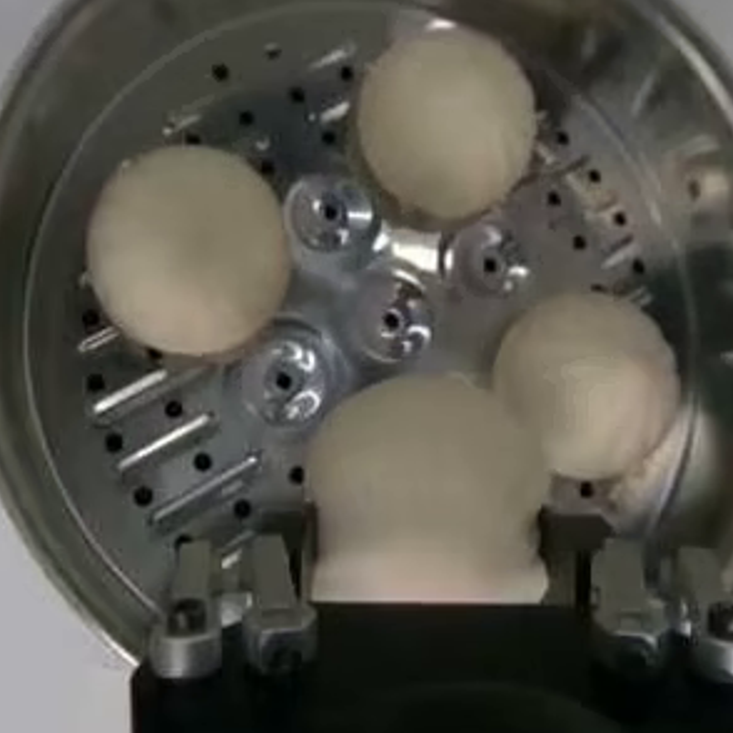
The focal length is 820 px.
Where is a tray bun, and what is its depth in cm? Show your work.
Pixel: (587, 375)
Edge pixels: (539, 305), (645, 459)
Apparent span = √((645 - 539)² + (459 - 305)²) = 187 px
Real span ≈ 7.1 cm
Depth = focal length × real span / apparent span = 820 × 7.1 / 187 = 31.1 cm
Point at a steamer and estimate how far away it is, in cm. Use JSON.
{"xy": [6, 245], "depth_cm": 25.8}
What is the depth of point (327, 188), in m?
0.33
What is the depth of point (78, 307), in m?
0.30
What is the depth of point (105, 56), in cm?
29.1
